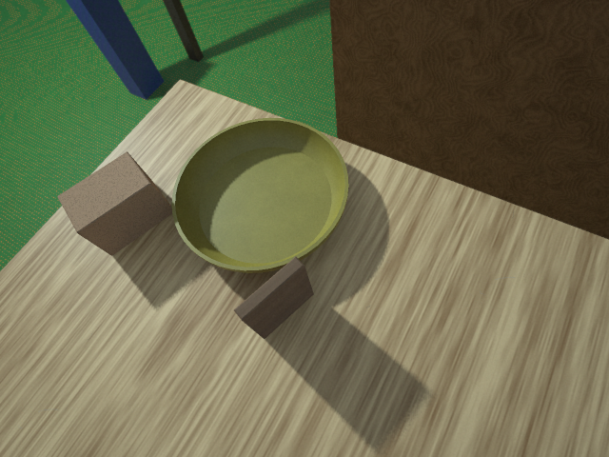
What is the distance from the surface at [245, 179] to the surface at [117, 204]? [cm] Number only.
10

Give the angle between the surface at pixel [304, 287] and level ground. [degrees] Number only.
90

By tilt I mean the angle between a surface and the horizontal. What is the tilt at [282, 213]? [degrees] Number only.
0

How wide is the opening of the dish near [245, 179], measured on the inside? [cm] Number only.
14

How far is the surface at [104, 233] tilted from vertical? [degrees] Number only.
0

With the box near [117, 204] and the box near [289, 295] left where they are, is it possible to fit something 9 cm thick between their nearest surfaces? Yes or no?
yes

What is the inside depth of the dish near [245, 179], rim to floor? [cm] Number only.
2

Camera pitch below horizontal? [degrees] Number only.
63

